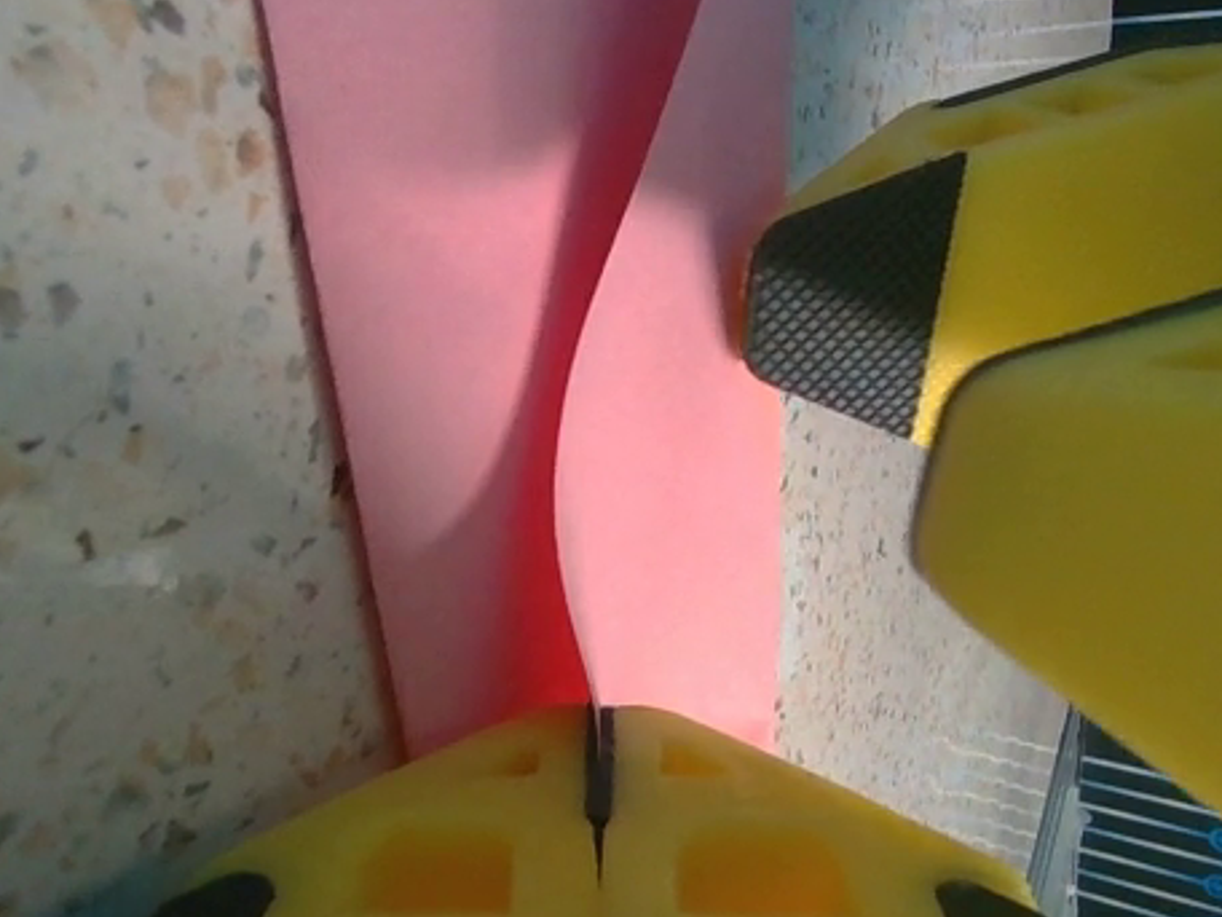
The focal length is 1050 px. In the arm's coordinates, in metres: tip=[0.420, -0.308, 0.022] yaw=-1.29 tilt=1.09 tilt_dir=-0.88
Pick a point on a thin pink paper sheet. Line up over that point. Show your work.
Thin pink paper sheet: pixel (537, 92)
Spot straight below the gripper: (498, 734)
Error right in the image ≈ 0.000 m
Error up in the image ≈ 0.059 m
Image right, in the arm's axes = (cos(yaw), sin(yaw)) = (cos(-1.29), sin(-1.29)) = (0.277, -0.961)
Image up, in the arm's axes = (-sin(yaw), cos(yaw)) = (0.961, 0.277)
Move = error right · image right + error up · image up = 0.000 · (0.277, -0.961) + 0.059 · (0.961, 0.277) = (0.057, 0.016) m
Target = tip + move = (0.420, -0.308) + (0.057, 0.016) = (0.477, -0.292) m
Distance to move = √(0.057² + 0.016²) = 0.059 m
Lined up before the move (within 0.02 m)? 0.059 ≥ 0.02, so no
